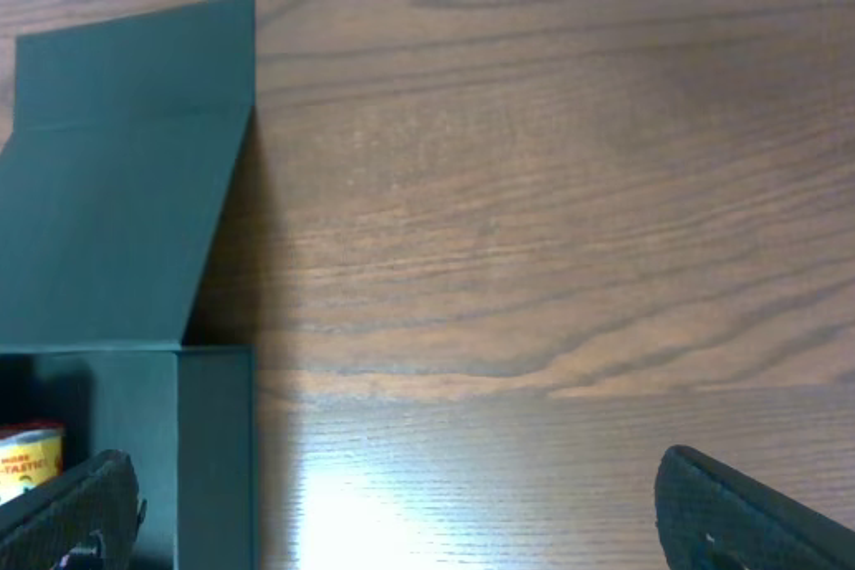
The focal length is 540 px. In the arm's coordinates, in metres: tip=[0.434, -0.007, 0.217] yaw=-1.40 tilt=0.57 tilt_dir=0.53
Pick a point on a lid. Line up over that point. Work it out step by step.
Lid: at (68, 270)
Going straight down, the gripper lands at: (477, 393)
Gap right in the picture: about -0.229 m
Gap up in the picture: about 0.071 m
Picture right, in the arm's axes = (cos(yaw), sin(yaw)) = (cos(-1.40), sin(-1.40)) = (0.170, -0.985)
Picture up, in the arm's axes = (-sin(yaw), cos(yaw)) = (0.985, 0.170)
Move = gap right * picture right + gap up * picture up = -0.229 * (0.170, -0.985) + 0.071 * (0.985, 0.170) = (0.031, 0.238) m
Goal = tip + move = (0.434, -0.007) + (0.031, 0.238) = (0.465, 0.231) m
Length of the move = sqrt(0.031^2 + 0.238^2) = 0.240 m
Already lined up (within 0.02 m)? 0.240 >= 0.02, so no
